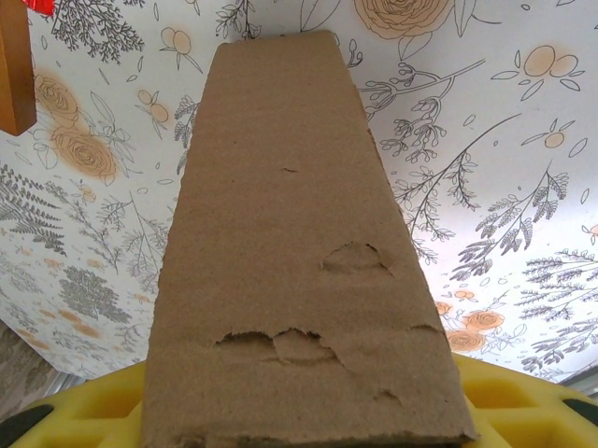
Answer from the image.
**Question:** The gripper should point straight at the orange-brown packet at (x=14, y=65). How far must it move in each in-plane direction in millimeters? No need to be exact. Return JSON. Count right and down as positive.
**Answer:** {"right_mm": -152, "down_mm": -67}

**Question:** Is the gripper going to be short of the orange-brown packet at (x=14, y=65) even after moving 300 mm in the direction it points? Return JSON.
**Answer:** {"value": false}

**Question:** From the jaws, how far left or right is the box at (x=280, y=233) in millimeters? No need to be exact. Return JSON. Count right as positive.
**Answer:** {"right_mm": -6}

